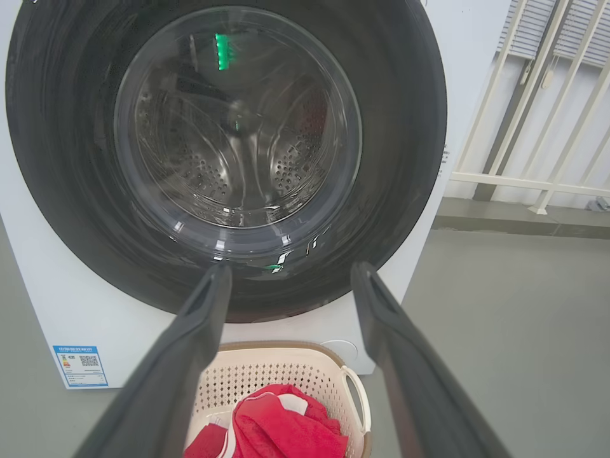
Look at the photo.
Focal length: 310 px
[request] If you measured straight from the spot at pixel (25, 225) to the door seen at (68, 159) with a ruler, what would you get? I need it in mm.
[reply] I get 131 millimetres.
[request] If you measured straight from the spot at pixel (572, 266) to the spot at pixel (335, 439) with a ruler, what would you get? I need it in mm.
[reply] I get 1475 millimetres.
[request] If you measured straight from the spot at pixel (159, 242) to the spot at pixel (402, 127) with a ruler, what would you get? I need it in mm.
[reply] I get 344 millimetres.
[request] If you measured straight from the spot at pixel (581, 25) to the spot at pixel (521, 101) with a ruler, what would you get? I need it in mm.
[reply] I get 338 millimetres.
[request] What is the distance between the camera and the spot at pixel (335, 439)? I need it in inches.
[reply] 16.8 inches, roughly.
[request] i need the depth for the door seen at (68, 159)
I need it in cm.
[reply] 33.8 centimetres.
